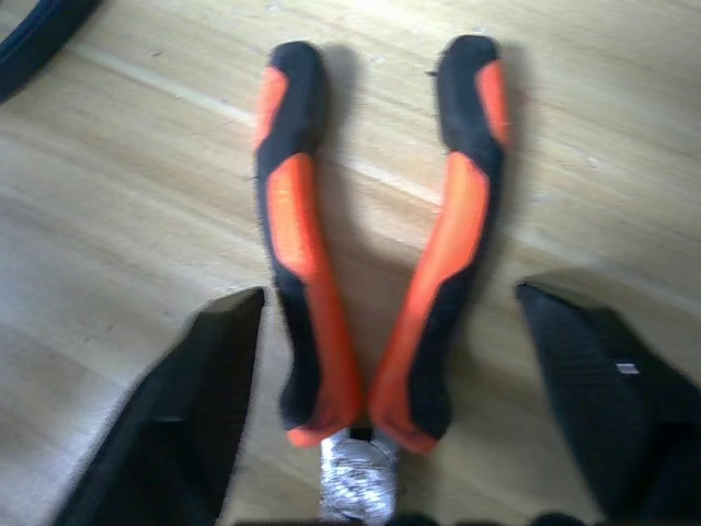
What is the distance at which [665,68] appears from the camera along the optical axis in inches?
4.26

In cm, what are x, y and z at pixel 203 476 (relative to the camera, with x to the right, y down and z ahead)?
(-2.2, 3.4, 6.8)

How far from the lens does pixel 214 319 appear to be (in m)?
0.082

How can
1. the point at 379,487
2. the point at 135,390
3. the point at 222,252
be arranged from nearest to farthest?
the point at 135,390 → the point at 379,487 → the point at 222,252

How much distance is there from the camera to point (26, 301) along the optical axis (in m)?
0.125

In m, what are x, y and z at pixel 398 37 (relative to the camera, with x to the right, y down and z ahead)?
(0.015, -0.061, 0.117)

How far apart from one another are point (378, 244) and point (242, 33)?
7.3 centimetres

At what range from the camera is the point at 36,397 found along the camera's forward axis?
0.403 ft

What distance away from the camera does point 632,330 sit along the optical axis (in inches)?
2.95

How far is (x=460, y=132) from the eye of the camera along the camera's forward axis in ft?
0.326

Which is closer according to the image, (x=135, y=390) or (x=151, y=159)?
(x=135, y=390)

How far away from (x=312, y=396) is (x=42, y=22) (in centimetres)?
13.2

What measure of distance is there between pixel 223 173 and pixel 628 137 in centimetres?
10.6

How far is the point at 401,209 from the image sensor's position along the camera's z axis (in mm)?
112

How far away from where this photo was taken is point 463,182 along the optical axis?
0.098m

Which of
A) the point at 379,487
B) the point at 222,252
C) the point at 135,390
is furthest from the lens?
the point at 222,252

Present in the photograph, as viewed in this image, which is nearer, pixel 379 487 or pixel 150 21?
pixel 379 487

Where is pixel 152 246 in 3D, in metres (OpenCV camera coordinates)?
(-0.054, -0.005, 0.121)

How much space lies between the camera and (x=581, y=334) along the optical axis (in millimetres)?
78

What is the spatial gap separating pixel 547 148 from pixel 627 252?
3.2cm

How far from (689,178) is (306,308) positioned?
0.326 ft

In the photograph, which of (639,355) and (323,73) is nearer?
(639,355)

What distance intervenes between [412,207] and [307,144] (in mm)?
31
